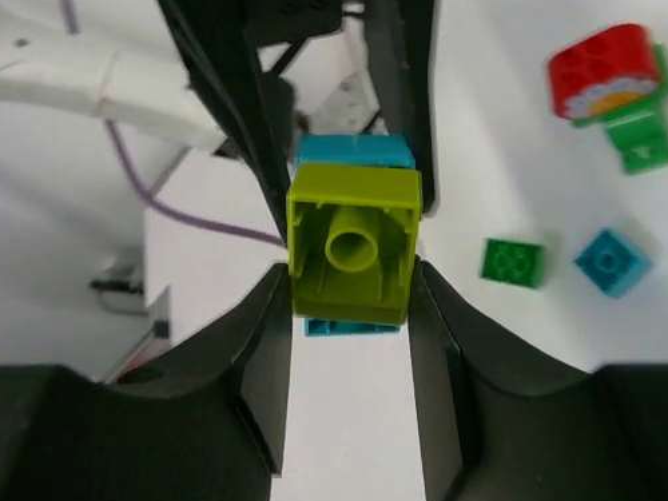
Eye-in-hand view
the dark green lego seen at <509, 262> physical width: 3.1 centimeters
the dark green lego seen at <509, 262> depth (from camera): 37.8 centimeters
